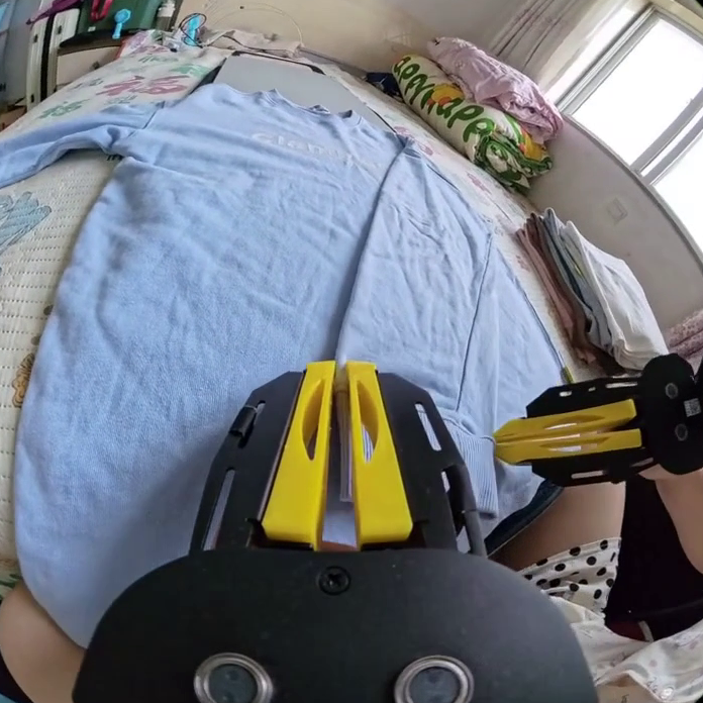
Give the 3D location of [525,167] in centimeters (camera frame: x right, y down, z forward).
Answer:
(111.1, -116.7, 138.1)

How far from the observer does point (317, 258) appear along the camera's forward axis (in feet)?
0.991

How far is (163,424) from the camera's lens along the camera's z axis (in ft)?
0.531

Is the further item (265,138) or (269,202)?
(265,138)

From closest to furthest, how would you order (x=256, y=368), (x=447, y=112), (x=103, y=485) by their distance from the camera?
(x=103, y=485) → (x=256, y=368) → (x=447, y=112)

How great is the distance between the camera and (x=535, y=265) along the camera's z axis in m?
0.745

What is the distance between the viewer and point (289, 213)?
0.319 meters

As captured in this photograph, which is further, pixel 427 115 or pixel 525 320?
pixel 427 115

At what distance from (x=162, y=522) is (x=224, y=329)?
0.492 ft

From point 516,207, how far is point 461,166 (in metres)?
0.417

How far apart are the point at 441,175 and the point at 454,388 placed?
62.0 centimetres

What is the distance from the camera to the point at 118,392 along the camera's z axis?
154 mm

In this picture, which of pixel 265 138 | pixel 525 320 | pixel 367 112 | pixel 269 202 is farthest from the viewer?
pixel 367 112

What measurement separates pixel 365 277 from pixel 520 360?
0.916ft

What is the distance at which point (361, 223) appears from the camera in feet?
1.220

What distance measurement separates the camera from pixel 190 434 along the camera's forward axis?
6.62 inches

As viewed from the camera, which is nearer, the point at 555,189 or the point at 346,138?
the point at 346,138

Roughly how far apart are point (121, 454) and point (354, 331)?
0.213 m

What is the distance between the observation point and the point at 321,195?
0.366 m

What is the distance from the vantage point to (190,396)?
0.588 feet

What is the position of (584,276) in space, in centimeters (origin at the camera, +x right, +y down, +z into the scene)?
(65.9, -21.5, 62.9)

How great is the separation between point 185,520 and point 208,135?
0.507m

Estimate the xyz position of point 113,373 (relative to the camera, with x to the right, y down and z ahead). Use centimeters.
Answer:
(-16.8, 1.4, 15.7)
